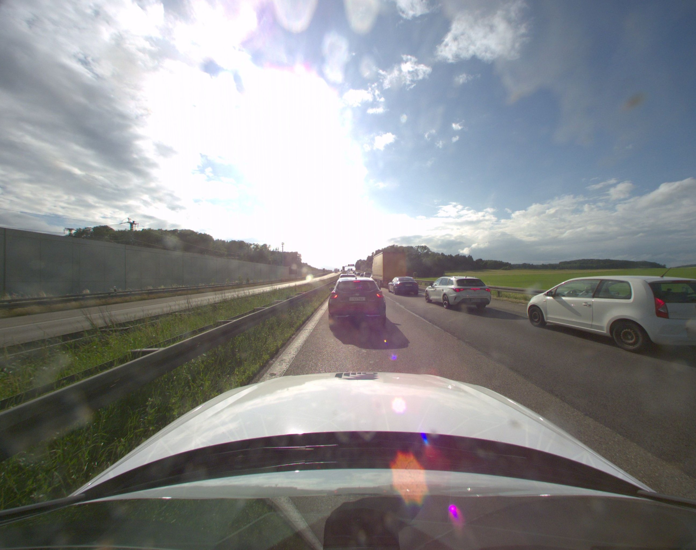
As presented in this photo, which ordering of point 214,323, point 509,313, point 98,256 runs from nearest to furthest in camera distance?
point 214,323 → point 509,313 → point 98,256

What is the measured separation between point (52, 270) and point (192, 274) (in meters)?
19.7

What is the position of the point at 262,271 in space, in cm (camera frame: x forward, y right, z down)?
(7511, -2606, -59)

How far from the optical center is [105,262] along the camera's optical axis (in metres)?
26.6

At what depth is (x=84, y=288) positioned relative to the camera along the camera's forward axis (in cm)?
2451

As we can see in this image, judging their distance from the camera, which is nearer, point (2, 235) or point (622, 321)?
point (622, 321)

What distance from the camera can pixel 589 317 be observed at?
19.3 feet

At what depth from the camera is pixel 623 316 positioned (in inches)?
202

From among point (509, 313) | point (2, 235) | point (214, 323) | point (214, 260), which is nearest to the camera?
point (214, 323)

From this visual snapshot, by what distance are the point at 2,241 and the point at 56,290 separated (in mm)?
5008

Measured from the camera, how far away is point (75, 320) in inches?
453

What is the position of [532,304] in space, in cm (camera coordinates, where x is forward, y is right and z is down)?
(776, 534, 92)

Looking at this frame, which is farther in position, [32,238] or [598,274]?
[32,238]

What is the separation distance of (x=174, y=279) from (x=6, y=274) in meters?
18.2

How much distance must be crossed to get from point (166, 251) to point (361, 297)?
126 feet

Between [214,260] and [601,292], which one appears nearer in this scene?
[601,292]

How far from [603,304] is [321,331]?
21.7 ft

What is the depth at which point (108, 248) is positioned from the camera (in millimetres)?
26989

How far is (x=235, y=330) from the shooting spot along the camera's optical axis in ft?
15.8

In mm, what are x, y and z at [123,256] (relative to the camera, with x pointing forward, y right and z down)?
(28803, -25414, -1813)

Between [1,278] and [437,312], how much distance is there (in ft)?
97.3

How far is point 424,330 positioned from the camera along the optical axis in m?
7.09

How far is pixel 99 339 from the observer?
4.12 meters
